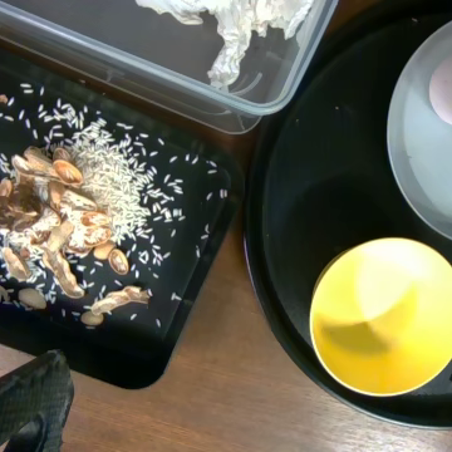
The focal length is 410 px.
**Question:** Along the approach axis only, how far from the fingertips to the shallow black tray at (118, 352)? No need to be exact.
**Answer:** 7 in

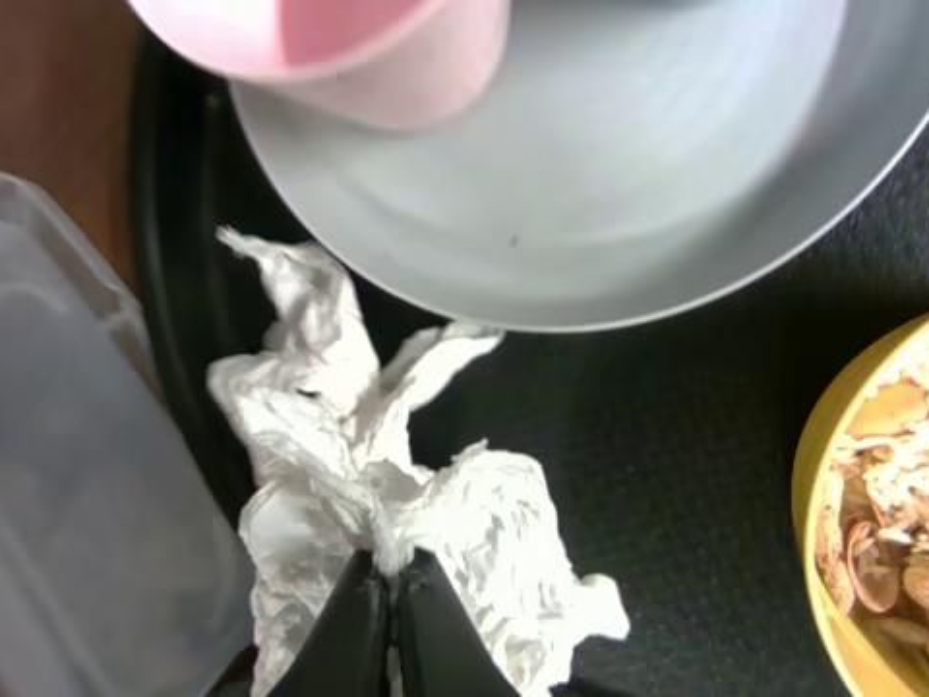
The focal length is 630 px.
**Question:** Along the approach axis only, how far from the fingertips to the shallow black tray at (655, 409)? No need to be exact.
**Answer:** 3 in

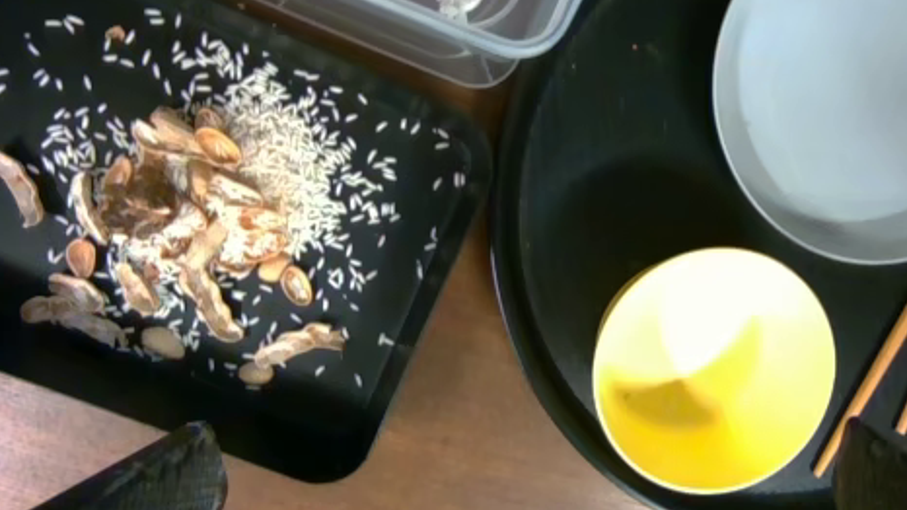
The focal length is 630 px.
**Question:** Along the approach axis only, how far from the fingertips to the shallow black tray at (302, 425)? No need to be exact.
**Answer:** 7 in

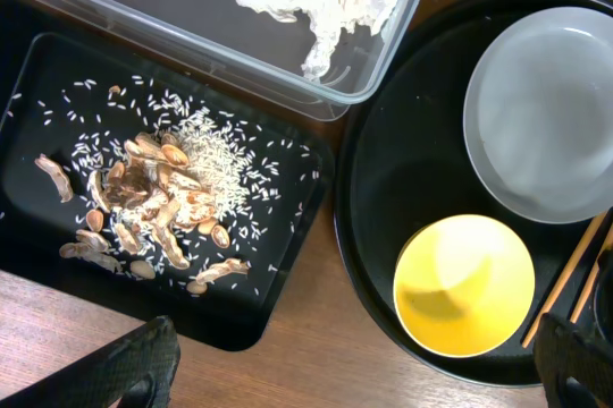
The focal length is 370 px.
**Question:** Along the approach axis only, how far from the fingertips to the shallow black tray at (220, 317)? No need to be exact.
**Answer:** 7 in

